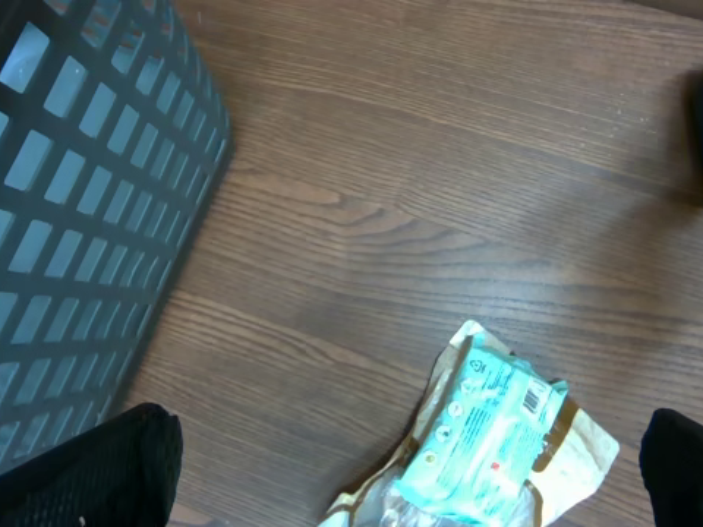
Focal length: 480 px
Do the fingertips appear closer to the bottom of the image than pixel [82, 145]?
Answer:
Yes.
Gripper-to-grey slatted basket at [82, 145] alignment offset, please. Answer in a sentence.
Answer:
15.7 cm to the left and 2.3 cm up should do it.
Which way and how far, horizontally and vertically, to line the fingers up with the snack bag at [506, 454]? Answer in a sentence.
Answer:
Go 7.3 cm to the right and 19.4 cm down.
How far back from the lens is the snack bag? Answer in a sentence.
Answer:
The depth is 33.4 cm.
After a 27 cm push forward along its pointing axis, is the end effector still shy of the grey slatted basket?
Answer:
No.
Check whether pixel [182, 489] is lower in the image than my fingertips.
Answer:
Yes.
